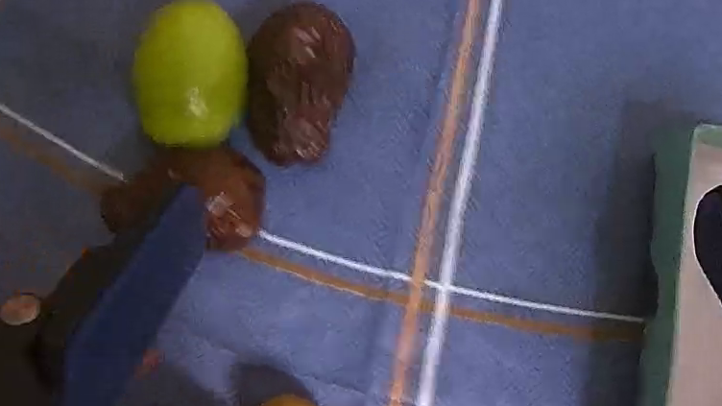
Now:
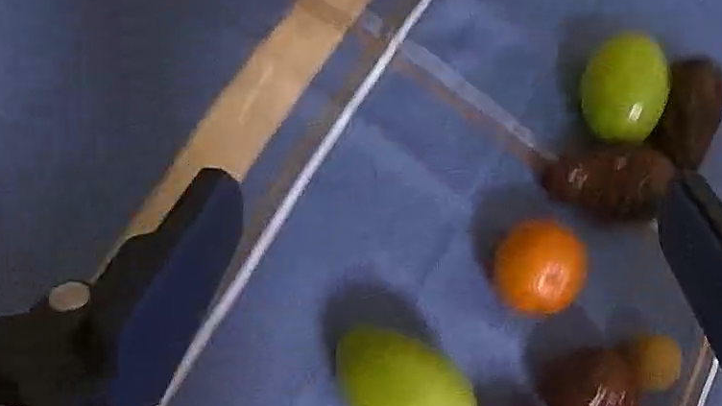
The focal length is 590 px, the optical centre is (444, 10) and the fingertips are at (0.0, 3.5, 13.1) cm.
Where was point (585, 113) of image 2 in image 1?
[142, 117]
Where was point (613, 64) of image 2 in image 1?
[163, 49]
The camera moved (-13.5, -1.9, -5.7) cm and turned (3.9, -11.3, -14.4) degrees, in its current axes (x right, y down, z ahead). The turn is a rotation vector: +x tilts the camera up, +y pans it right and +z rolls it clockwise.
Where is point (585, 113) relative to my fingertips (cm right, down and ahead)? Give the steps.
In image 1: (142, 117)
Lens distortion: too large to triangulate
Depth by eye ≈ 25.2 cm
Right of the camera ≈ 6.2 cm
Down from the camera ≈ 4.5 cm
Offset = (right, down, depth) - fingertips = (6.2, 4.5, 25.2) - (0.0, 3.5, 13.1) = (6.2, 1.0, 12.1) cm
Between the fingers? no
